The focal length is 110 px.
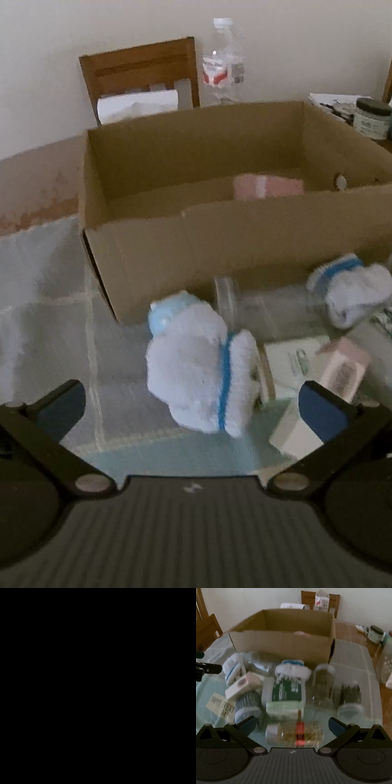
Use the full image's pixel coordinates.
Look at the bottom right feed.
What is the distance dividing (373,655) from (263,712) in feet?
1.414

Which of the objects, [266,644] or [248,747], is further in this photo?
[266,644]

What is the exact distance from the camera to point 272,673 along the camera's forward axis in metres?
0.268

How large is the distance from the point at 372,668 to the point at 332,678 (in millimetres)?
200

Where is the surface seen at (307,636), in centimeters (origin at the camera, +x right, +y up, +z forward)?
(2.8, 10.3, 21.6)

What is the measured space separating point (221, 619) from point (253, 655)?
6.044ft

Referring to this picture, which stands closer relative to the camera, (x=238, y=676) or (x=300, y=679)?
(x=300, y=679)

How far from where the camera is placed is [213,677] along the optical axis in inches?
11.86

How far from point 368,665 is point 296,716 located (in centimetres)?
29.7

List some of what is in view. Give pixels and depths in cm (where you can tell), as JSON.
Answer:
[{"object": "green-labelled pack", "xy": [287, 690], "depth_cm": 20.9}, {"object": "red band", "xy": [300, 728]}, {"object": "small pink carton", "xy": [243, 684], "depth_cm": 20.5}]

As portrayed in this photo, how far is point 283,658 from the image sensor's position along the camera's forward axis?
0.946 ft

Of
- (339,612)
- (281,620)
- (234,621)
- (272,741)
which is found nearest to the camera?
(272,741)

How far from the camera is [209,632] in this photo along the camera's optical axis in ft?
1.982

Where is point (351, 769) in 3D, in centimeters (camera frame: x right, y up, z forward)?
(2.6, -3.7, 3.5)

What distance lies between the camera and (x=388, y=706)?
21.9 cm

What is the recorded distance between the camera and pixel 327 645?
0.220m

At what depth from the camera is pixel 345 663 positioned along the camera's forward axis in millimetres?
315

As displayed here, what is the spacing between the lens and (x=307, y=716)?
219 mm
